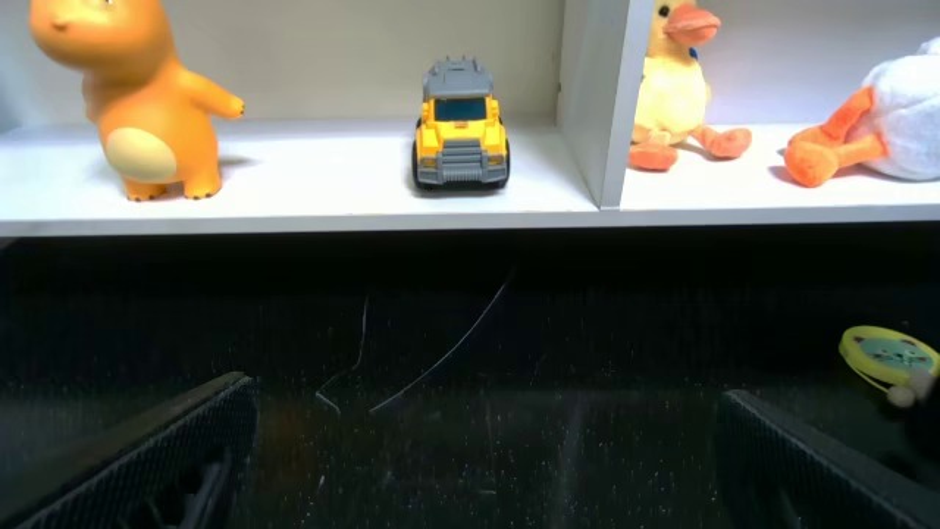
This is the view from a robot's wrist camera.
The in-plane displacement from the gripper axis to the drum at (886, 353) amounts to 24.9 centimetres to the right and 10.2 centimetres down.
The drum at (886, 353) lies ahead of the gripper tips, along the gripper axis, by 17.9 centimetres.
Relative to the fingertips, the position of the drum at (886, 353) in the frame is higher.
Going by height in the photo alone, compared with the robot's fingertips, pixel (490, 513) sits lower.
